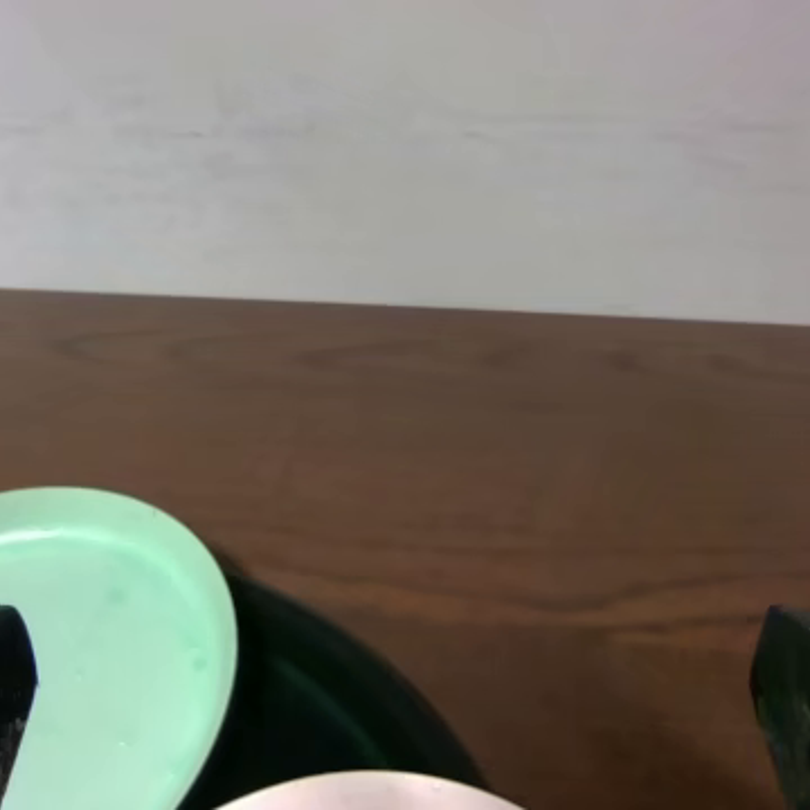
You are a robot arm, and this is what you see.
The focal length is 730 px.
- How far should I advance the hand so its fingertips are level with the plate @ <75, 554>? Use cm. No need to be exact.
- 19 centimeters
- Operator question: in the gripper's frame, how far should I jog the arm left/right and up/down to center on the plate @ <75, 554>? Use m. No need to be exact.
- Left: 0.13 meters / down: 0.12 meters
